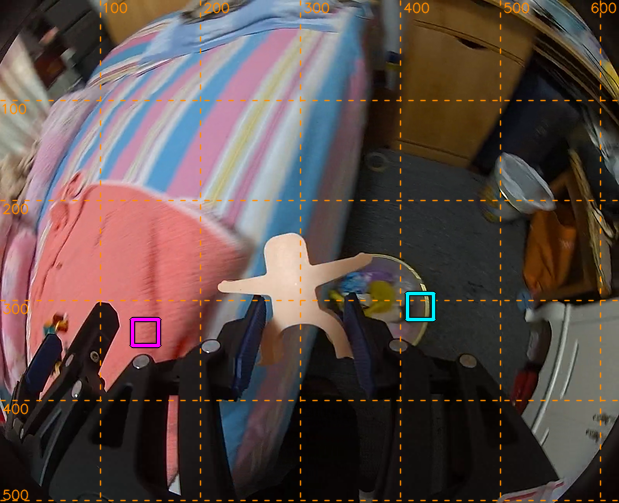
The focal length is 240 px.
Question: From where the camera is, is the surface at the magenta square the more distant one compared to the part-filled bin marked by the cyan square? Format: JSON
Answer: {"result": false}

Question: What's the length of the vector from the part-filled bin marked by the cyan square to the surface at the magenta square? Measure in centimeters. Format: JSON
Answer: {"result_cm": 52.3}

